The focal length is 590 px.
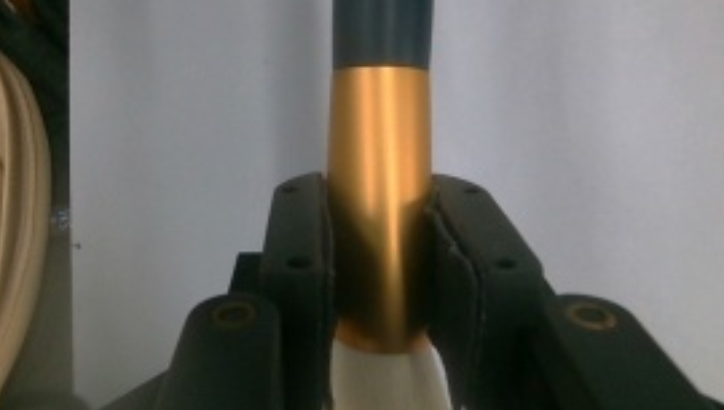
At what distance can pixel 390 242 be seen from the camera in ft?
0.264

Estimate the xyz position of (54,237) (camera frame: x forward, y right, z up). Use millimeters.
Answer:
(243, -133, -14)

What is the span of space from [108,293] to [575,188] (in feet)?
0.484

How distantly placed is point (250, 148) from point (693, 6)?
14.4 centimetres

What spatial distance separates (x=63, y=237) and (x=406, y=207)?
0.696ft

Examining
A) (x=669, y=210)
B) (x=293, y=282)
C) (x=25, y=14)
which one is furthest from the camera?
(x=25, y=14)

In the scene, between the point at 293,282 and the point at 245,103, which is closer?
the point at 293,282

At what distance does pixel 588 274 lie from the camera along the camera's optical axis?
17.8 cm

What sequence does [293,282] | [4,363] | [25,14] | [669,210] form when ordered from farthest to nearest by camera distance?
1. [25,14]
2. [4,363]
3. [669,210]
4. [293,282]

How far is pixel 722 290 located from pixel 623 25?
0.085 meters

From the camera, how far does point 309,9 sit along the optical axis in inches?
7.31

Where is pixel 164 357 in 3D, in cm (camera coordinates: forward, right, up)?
(17.8, -6.1, -4.7)

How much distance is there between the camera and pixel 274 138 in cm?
18.3

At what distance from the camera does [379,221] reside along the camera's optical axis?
8.1 centimetres

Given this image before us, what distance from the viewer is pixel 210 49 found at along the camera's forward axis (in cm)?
18.5

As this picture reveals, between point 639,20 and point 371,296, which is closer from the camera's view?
point 371,296

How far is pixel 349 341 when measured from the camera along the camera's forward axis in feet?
0.265

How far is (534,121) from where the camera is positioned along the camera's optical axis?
0.182m

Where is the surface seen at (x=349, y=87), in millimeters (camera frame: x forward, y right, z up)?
(83, -2, 17)

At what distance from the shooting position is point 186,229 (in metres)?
0.181

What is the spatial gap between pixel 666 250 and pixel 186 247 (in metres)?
0.145

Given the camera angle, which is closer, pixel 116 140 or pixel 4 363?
pixel 116 140

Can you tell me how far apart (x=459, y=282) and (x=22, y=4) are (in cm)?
28.3
